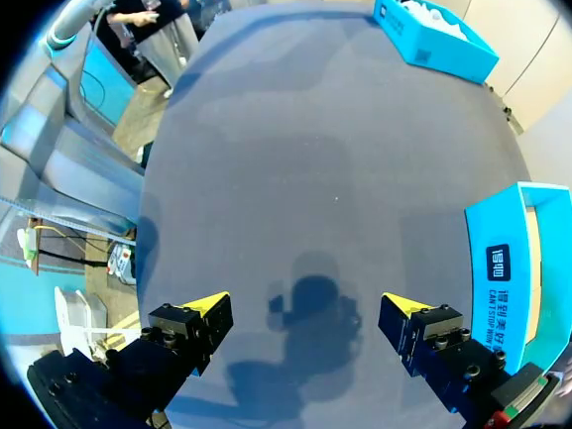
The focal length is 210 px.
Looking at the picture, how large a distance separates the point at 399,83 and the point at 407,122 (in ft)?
0.41

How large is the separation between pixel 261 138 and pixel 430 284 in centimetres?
38.6

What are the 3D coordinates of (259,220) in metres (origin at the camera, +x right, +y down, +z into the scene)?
(-0.042, 0.009, 0.326)

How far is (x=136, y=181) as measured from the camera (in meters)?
0.64

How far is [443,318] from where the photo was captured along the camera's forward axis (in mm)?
59

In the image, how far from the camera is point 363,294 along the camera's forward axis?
27.5 cm

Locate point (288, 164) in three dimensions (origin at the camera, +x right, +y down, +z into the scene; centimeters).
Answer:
(0.4, -8.3, 34.2)

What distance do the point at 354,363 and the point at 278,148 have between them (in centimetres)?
37.9

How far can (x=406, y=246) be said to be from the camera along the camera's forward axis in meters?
0.28

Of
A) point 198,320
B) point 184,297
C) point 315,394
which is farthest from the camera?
point 184,297

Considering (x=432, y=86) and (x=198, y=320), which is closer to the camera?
(x=198, y=320)

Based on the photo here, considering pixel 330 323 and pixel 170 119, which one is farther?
pixel 170 119

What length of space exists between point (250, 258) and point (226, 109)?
12.33 inches

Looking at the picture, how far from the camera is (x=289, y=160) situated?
344mm

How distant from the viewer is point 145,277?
0.34 meters

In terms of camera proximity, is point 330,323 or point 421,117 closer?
point 330,323

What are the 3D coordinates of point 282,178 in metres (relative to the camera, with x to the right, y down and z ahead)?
(-0.007, -0.058, 0.337)

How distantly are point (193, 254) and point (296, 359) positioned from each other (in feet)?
0.79

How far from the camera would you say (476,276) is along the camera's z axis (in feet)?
0.76

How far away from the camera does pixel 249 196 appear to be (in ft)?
1.11

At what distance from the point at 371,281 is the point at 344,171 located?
17.8cm

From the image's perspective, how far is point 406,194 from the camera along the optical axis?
300 millimetres

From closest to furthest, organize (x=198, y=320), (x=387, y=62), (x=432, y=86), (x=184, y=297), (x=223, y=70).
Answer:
(x=198, y=320) → (x=184, y=297) → (x=432, y=86) → (x=387, y=62) → (x=223, y=70)
